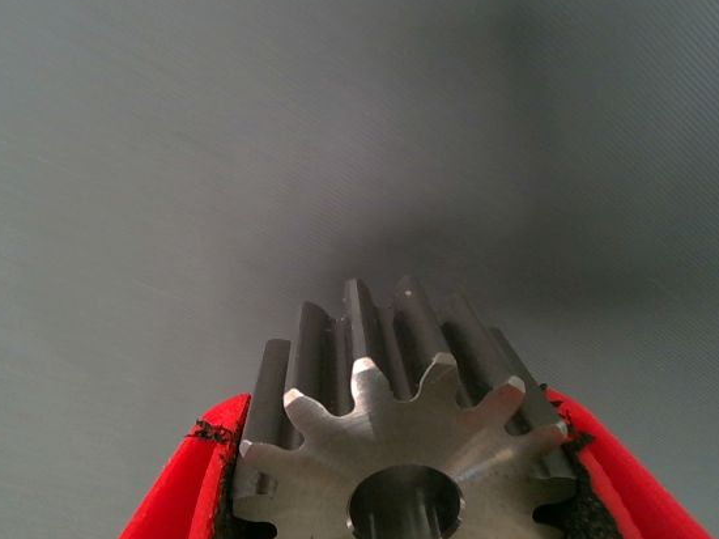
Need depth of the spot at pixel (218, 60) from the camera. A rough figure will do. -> That's 12 cm.
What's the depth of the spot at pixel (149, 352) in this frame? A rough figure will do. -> 14 cm from the camera.
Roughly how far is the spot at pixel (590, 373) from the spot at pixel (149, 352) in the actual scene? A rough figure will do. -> Roughly 14 cm.
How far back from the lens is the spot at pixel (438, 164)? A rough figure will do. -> Close to 13 cm.
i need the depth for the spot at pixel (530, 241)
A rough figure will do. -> 14 cm, roughly.
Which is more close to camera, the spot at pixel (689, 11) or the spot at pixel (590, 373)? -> The spot at pixel (689, 11) is the nearer one.
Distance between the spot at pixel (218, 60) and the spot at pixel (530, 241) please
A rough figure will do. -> Close to 10 cm.
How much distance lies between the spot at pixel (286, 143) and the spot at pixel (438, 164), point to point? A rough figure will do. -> About 4 cm apart.
